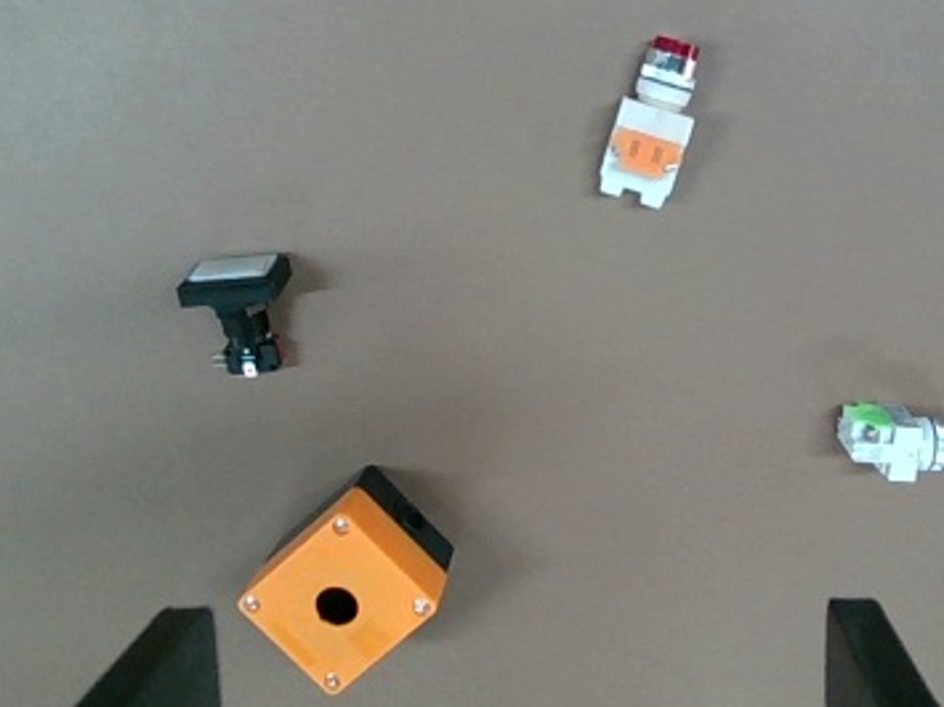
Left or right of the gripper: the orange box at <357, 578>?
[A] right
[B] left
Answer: [B] left
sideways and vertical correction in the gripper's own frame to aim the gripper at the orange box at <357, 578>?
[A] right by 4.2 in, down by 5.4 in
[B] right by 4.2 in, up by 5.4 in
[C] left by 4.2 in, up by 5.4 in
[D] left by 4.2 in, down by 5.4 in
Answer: [D] left by 4.2 in, down by 5.4 in
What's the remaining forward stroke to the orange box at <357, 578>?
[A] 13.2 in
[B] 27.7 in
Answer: [A] 13.2 in
